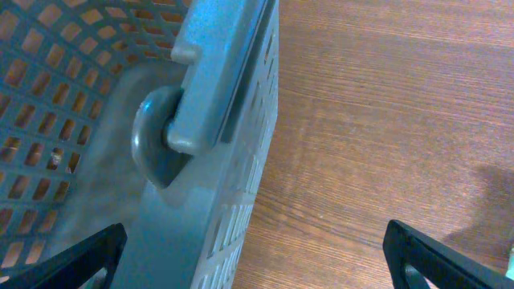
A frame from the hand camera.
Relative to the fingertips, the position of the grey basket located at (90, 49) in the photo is higher.
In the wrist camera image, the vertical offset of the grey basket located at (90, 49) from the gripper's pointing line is 0.040 metres up.
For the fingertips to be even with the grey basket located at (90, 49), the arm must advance 0.253 metres.
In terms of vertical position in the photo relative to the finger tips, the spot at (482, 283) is further down.
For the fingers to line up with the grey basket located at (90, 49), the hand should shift 0.198 metres to the left.
